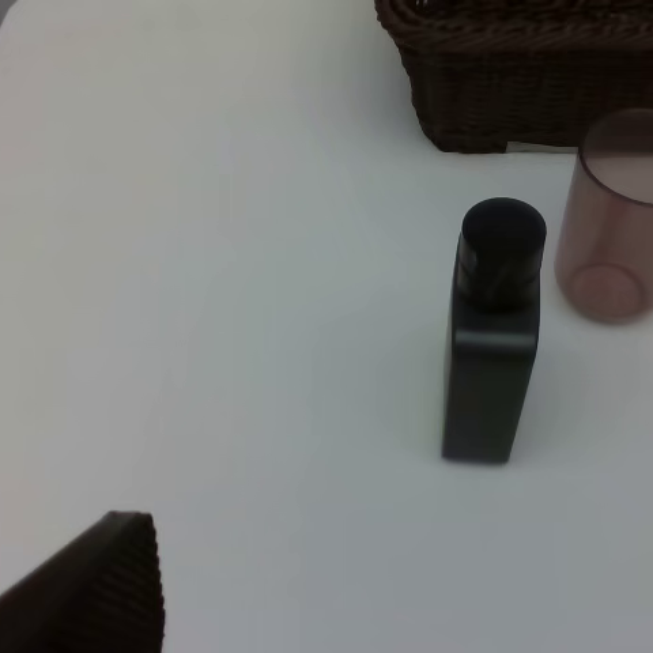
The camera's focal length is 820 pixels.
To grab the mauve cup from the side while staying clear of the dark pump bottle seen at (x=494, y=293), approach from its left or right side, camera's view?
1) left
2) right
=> 2
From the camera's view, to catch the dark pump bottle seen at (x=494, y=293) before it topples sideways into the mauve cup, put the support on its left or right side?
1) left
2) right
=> 2
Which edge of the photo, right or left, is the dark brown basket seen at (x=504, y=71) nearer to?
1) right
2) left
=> 1
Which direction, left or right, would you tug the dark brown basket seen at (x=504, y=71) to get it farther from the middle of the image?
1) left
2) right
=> 2
